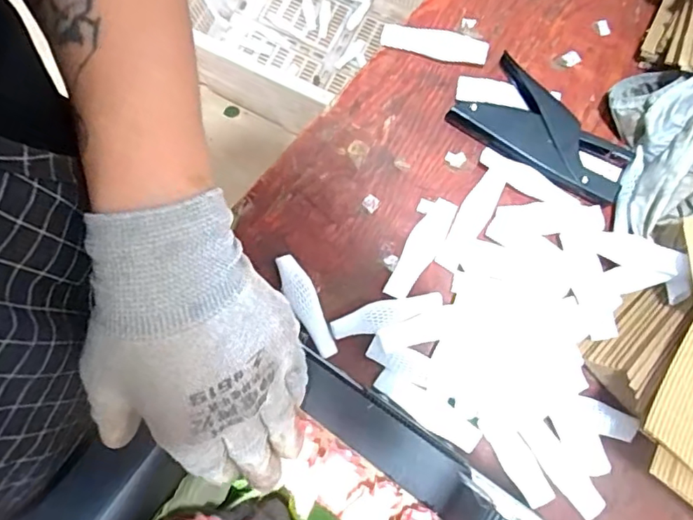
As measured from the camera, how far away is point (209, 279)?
0.24 m

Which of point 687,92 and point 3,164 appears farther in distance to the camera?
point 687,92

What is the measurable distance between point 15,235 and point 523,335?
0.36 meters

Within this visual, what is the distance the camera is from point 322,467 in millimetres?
337

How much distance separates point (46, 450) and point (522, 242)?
35.3 cm

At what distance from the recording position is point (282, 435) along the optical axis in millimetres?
310

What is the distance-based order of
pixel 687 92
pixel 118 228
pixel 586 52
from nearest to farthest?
pixel 118 228, pixel 687 92, pixel 586 52

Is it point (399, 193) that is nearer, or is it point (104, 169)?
point (104, 169)

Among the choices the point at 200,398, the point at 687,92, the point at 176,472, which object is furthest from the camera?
the point at 687,92

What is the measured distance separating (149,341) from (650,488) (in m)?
0.41

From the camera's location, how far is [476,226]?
17.85 inches

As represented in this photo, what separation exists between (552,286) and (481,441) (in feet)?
0.44

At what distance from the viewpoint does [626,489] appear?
425 millimetres

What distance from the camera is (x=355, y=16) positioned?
4.604 ft

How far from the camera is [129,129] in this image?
232 millimetres

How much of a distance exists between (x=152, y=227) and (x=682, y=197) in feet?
1.31

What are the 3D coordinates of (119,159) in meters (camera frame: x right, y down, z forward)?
(-0.092, -0.041, 0.230)

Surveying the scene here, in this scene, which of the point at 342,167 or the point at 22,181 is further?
the point at 342,167

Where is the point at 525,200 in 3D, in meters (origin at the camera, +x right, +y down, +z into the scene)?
(0.151, -0.050, 0.458)

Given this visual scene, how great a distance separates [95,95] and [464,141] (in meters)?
0.33

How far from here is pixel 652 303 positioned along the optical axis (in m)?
0.43

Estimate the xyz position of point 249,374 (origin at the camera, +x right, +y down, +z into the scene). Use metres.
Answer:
(-0.044, 0.052, 0.255)

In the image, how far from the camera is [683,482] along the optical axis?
1.045ft
